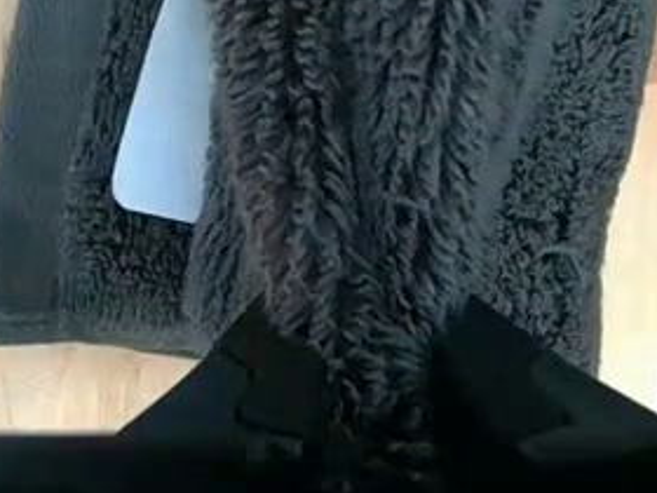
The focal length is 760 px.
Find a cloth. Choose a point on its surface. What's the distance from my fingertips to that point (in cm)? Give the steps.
Where the fingertips would meet: at (360, 293), depth ~ 11.0 cm
Cloth: at (66, 10), depth ~ 16.7 cm
Ahead = object depth - fingertip depth = 16.7 - 11.0 = 5.7 cm
Right of the fingertips ~ -5.9 cm
Down from the fingertips ~ -5.2 cm
Distance = sqrt(ahead**2 + right**2 + down**2) = sqrt(5.7**2 + (-5.9)**2 + (-5.2)**2) = 9.7 cm
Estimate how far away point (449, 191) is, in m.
0.09
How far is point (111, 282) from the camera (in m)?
0.17
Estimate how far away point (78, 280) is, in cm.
16.9
